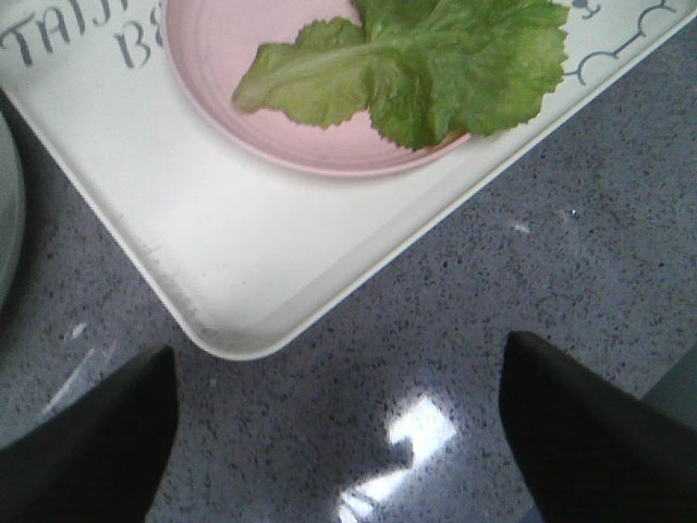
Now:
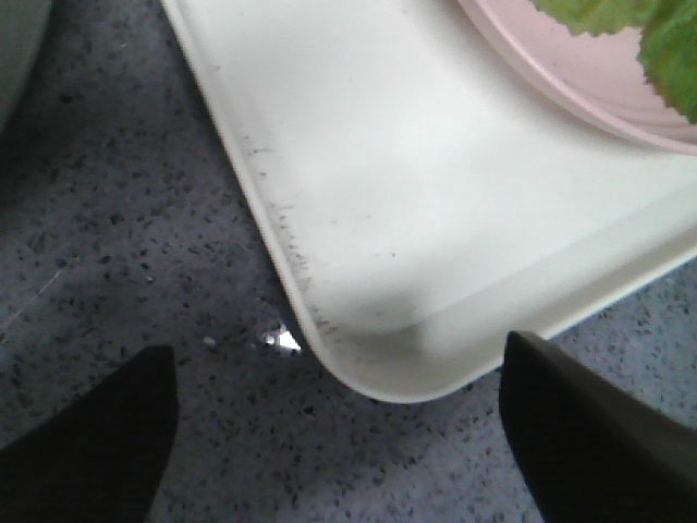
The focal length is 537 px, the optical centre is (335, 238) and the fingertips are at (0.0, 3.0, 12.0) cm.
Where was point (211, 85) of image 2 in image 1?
[115, 225]
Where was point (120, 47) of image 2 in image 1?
[72, 223]
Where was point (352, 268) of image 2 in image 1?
[221, 296]
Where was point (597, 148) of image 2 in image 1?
[362, 186]
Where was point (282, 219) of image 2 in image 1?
[172, 281]
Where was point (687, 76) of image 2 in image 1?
[403, 126]
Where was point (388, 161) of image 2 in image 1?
[230, 233]
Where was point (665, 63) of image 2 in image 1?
[387, 123]
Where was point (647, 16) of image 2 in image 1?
[362, 105]
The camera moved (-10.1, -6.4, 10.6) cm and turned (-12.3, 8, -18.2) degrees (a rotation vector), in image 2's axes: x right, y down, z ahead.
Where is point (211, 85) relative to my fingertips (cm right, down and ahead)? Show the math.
In image 1: (115, 225)
Lens distortion: small
Without the rotation = (115, 225) rotated by (12.3, -8, 18.2) degrees = (47, 14)
Parallax in x = 47 - 211 = -164 px
Pixels from centre = 47 - 335 = -288 px
Depth = (focal length * move right - pixels from centre * move ahead) / parallax = (537 * (-10.1) - (-288) * 10.6) / (-164) = (-5423.7 - (-3052.8)) / (-164) = -2370.9 / (-164) = 14.5 cm
Right of the camera = (x - centre x) * depth / focal length = (211 - 335) * 14.5 / 537 = -3.3 cm
Down from the camera = (y - centre y) * depth / focal length = (85 - 238) * 14.5 / 537 = -4.1 cm
From the fingertips = (right, down, depth) - fingertips = (-3.3, -4.1, 14.5) - (0.0, 3.0, 12.0) = (-3.3, -7.1, 2.5) cm
Between the fingers? no
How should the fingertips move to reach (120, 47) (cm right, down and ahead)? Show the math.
In image 1: (72, 223)
Lens distortion: small
Without the rotation = (72, 223) rotated by (12.3, -8, 18.2) degrees = (-3, -7)
Parallax in x = -3 - 120 = -123 px
Pixels from centre = -3 - 335 = -338 px
Depth = (focal length * move right - pixels from centre * move ahead) / parallax = (537 * (-10.1) - (-338) * 10.6) / (-123) = (-5423.7 - (-3582.8)) / (-123) = -1840.9 / (-123) = 15.0 cm
Right of the camera = (x - centre x) * depth / focal length = (120 - 335) * 15.0 / 537 = -6.0 cm
Down from the camera = (y - centre y) * depth / focal length = (47 - 238) * 15.0 / 537 = -5.3 cm
From the fingertips = (right, down, depth) - fingertips = (-6.0, -5.3, 15.0) - (0.0, 3.0, 12.0) = (-6.0, -8.3, 3.0) cm
Between the fingers? no
